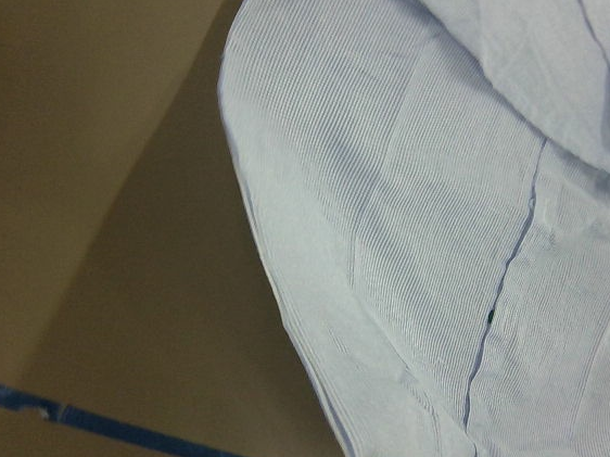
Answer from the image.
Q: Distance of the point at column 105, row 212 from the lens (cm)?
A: 28.7 centimetres
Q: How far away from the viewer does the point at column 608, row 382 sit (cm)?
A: 44.2 centimetres
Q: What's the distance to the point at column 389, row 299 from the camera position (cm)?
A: 34.8 centimetres
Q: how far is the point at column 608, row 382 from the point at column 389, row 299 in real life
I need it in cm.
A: 24.8 centimetres
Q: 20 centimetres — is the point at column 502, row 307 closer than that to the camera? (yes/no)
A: no
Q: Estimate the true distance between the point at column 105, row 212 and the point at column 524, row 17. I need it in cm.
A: 33.9 centimetres
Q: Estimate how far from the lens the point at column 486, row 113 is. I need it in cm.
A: 38.1 centimetres
